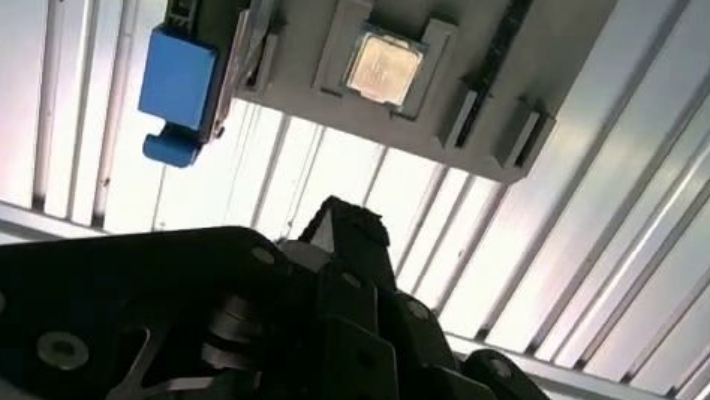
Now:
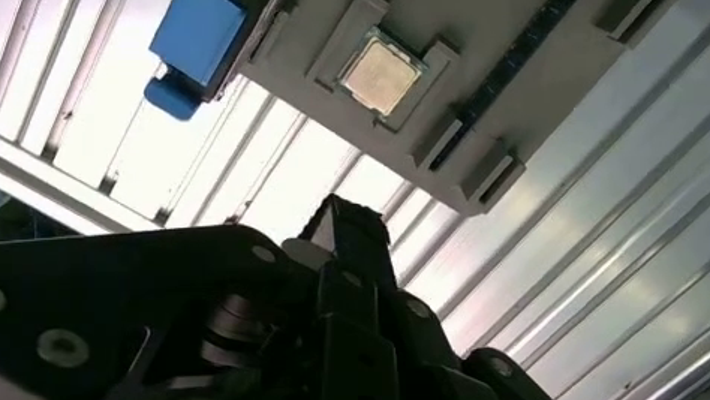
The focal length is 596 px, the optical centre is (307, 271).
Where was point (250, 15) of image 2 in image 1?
[221, 53]
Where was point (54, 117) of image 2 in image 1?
[94, 187]
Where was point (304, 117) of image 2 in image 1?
[322, 127]
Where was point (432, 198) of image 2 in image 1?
[468, 173]
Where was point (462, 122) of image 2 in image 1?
[476, 91]
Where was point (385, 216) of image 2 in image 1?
[427, 203]
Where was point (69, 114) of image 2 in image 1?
[107, 181]
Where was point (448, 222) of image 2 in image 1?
[492, 193]
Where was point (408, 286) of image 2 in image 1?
[468, 267]
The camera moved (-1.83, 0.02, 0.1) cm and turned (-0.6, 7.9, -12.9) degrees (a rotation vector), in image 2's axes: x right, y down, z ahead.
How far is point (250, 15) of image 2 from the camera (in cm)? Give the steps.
Match in image 1: (221, 53)
Lens distortion: small
Corrected for the turn = (221, 53) rotated by (0.6, -7.9, 12.9) degrees = (189, 17)
Parallax in x = 189 - 250 = -61 px
Pixels from centre = 189 - 307 = -118 px
Depth = (focal length · move right - pixels from centre · move ahead) / parallax = (596 · (-1.83) - (-118) · 0.1) / (-61) = (-1090.68 - (-11.8)) / (-61) = -1078.88 / (-61) = 17.7 cm
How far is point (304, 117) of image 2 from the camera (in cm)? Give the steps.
Match in image 1: (322, 127)
Lens distortion: small
Corrected for the turn = (322, 127) rotated by (0.6, -7.9, 12.9) degrees = (273, 118)
Parallax in x = 273 - 304 = -31 px
Pixels from centre = 273 - 307 = -34 px
Depth = (focal length · move right - pixels from centre · move ahead) / parallax = (596 · (-1.83) - (-34) · 0.1) / (-31) = (-1090.68 - (-3.4)) / (-31) = -1087.28 / (-31) = 35.1 cm
